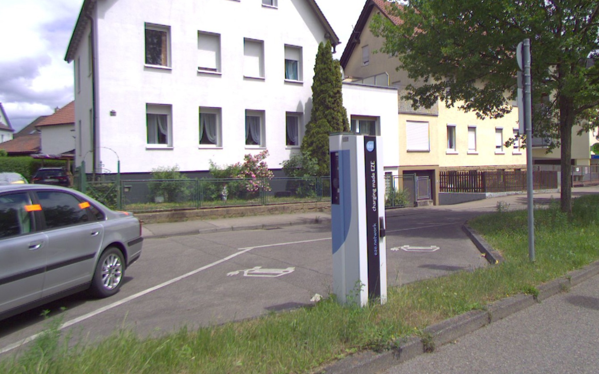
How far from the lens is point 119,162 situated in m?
13.9

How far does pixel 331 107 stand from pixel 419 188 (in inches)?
219

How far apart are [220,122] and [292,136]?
362cm

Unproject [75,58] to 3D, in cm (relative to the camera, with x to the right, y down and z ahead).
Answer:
(-1118, -622, 2300)

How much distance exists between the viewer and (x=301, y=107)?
20.2 m

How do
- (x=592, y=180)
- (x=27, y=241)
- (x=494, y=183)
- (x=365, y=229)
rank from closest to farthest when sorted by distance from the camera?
(x=27, y=241)
(x=365, y=229)
(x=494, y=183)
(x=592, y=180)

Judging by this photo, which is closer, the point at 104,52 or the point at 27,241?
the point at 27,241

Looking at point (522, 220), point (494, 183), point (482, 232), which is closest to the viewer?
point (482, 232)

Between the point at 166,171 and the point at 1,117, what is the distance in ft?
209

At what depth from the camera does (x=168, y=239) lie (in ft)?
38.3

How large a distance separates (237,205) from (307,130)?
5349mm

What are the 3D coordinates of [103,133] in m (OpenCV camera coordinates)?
(-6.86, -1.82, 16.18)

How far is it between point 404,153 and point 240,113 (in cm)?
918

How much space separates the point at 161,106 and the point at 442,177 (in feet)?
49.8

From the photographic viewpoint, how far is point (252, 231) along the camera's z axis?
13.0 meters

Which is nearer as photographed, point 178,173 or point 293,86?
point 178,173

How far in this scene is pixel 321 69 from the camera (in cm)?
1897

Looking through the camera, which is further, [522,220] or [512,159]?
[512,159]

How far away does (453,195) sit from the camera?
23.9 m

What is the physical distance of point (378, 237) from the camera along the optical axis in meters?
10.6

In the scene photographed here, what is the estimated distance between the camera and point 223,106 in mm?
18291

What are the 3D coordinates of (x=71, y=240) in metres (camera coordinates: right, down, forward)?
(-2.51, 0.56, 5.20)

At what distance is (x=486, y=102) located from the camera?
14939mm
